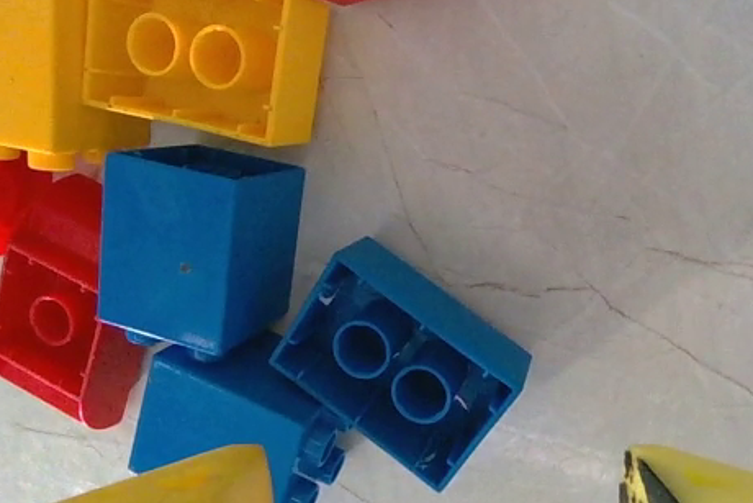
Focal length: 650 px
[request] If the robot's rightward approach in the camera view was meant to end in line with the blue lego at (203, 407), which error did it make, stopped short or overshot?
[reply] overshot
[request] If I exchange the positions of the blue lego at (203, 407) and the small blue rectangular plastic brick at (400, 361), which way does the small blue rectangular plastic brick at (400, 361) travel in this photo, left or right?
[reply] left
